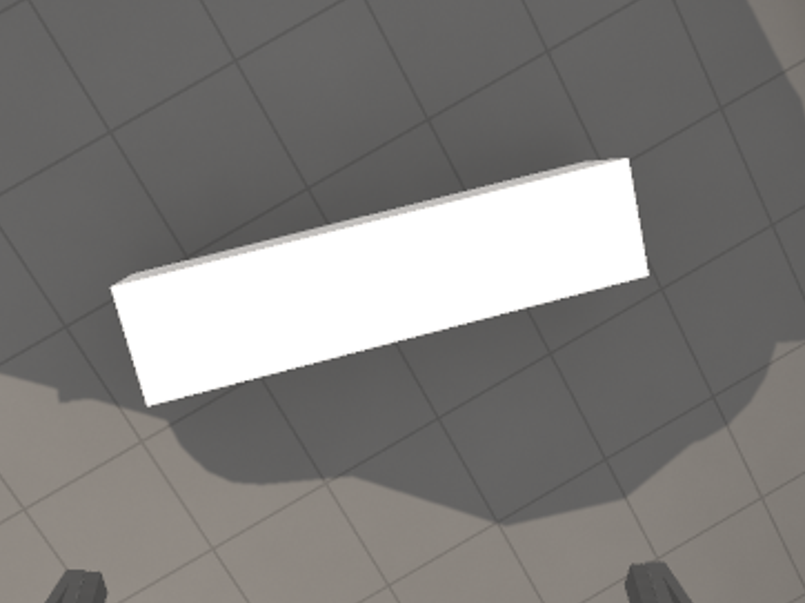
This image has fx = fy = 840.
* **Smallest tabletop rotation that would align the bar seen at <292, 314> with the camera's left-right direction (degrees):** 13
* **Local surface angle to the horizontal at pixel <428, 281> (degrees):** 0
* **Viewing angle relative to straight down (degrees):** 11
